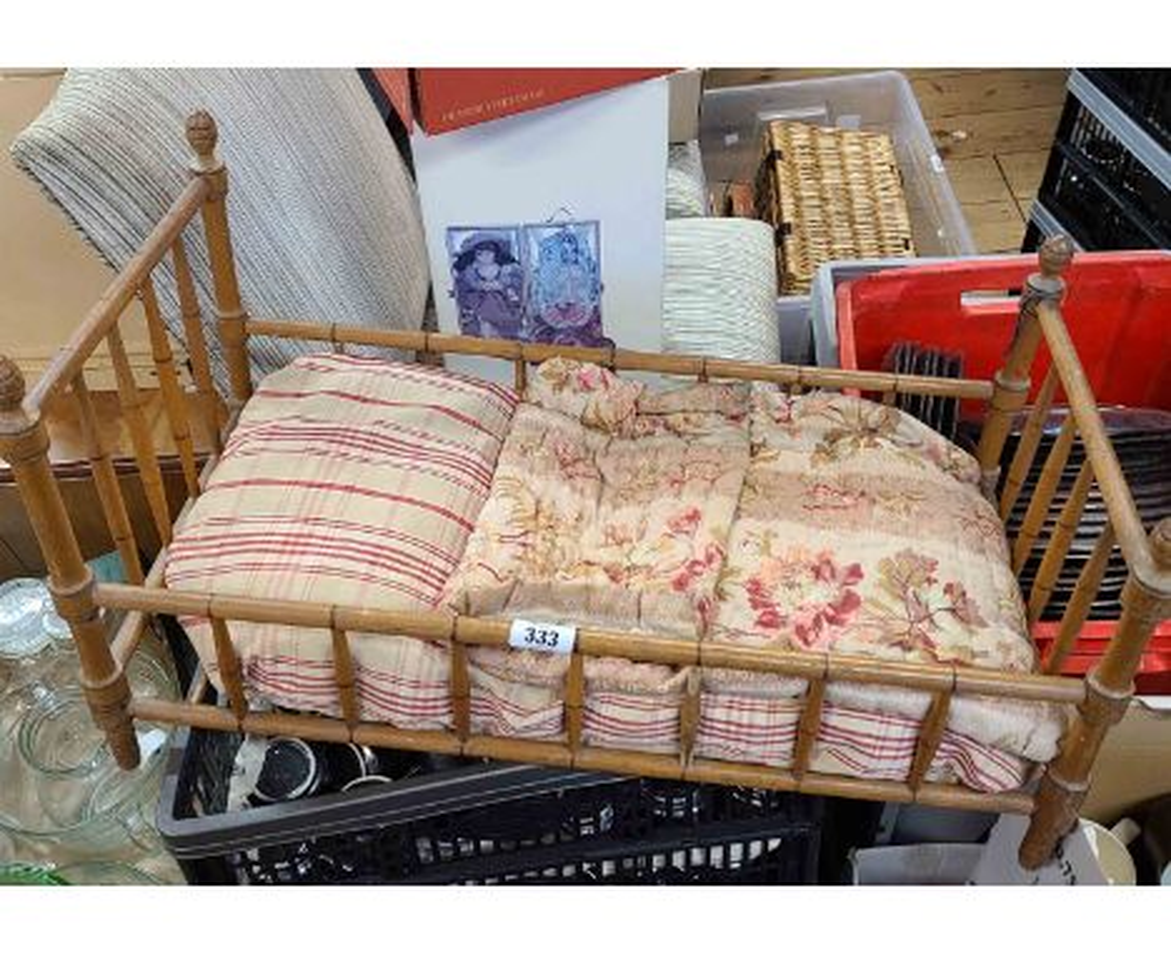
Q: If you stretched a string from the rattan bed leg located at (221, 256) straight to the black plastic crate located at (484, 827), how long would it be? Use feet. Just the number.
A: 1.6
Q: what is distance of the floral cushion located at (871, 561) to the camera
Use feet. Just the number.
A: 4.3
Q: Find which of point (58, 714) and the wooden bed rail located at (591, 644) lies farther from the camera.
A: point (58, 714)
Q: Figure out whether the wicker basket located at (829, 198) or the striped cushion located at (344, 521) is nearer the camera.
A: striped cushion
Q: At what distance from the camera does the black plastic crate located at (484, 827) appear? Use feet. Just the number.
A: 4.3
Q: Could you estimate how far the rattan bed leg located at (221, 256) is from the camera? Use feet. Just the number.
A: 4.6
